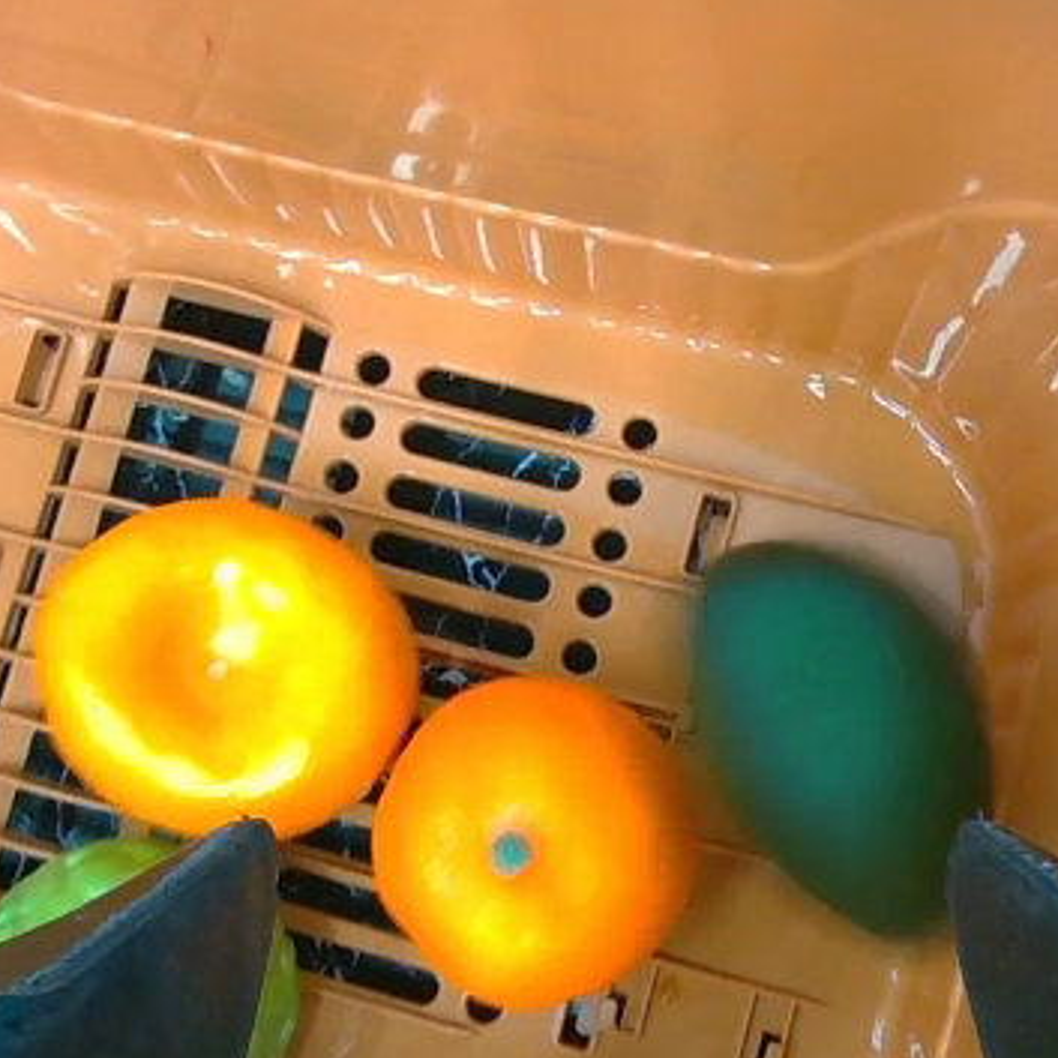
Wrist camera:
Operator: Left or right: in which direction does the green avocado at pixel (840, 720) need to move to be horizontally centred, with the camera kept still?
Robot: left
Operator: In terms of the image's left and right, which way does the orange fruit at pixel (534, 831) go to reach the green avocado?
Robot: right
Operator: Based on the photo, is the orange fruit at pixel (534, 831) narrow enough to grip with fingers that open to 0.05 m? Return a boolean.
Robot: False
